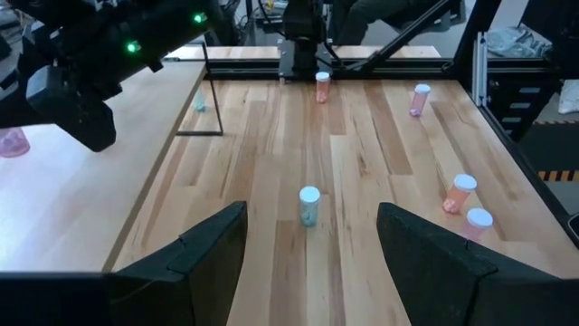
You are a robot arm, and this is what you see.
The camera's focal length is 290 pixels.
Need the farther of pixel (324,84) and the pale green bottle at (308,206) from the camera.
pixel (324,84)

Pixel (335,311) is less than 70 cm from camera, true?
Yes

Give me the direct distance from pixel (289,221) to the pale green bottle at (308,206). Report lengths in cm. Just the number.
5.7

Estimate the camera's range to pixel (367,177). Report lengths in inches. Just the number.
18.7

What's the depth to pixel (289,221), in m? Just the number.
0.421

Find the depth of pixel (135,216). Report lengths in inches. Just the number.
10.5

